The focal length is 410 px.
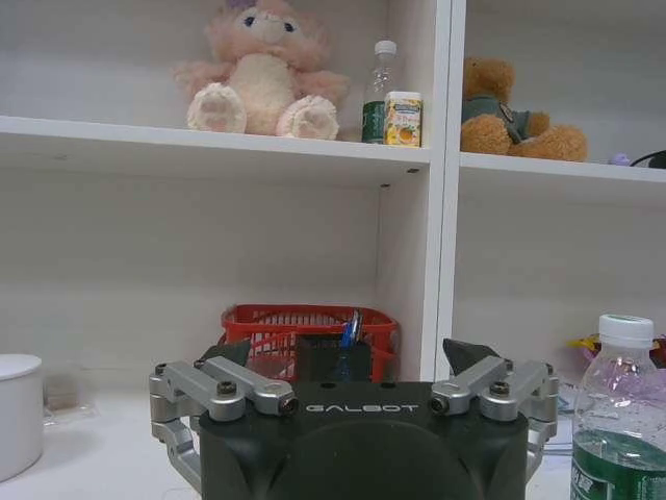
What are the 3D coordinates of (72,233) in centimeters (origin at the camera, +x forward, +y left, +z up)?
(66.6, 42.0, 3.3)

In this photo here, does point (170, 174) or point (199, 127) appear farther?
point (170, 174)

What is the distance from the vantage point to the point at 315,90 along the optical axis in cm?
59.8

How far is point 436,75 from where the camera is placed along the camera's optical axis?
0.498 metres

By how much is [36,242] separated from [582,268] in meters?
0.982

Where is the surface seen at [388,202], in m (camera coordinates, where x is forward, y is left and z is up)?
(0.675, -0.100, 0.084)

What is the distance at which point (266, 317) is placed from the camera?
2.305ft

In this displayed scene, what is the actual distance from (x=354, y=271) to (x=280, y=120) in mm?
309

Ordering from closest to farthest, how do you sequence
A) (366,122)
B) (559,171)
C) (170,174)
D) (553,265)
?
1. (559,171)
2. (366,122)
3. (170,174)
4. (553,265)

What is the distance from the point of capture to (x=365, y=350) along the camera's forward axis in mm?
466

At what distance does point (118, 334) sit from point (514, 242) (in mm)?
729

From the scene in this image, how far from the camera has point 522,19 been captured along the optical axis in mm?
762

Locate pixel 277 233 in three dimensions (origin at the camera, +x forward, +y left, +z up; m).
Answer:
(0.710, 0.088, 0.035)

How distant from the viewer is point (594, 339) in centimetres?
72.4

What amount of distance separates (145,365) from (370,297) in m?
0.403

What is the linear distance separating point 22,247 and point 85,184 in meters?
0.142

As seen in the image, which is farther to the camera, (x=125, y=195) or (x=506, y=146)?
(x=125, y=195)

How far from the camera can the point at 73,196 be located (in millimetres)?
665

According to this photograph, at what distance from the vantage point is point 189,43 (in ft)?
2.242

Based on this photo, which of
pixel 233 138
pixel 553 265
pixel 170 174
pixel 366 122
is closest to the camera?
pixel 233 138

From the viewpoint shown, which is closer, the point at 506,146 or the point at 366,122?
the point at 506,146

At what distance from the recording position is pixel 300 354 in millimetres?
487

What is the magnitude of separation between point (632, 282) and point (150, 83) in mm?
976
